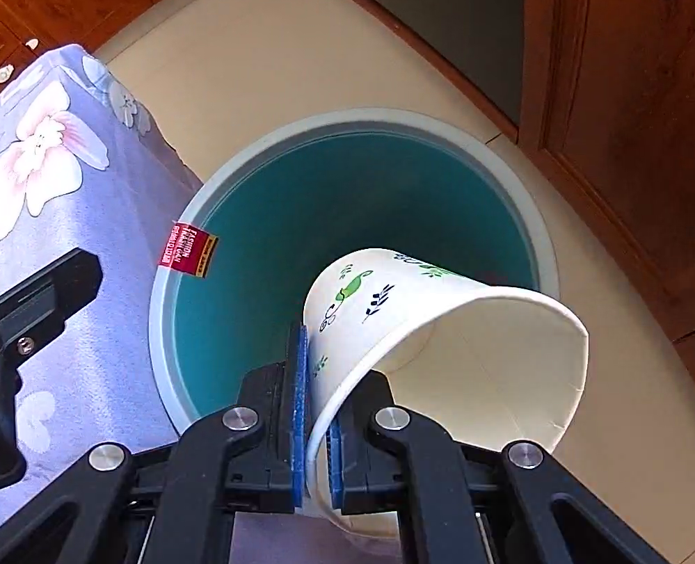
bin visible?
Yep.
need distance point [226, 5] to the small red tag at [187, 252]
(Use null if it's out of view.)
Straight line: 114.1 cm.
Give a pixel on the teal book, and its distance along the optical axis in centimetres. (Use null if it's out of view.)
null
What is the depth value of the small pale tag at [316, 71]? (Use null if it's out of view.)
null
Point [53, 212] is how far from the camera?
Approximately 23.2 cm.
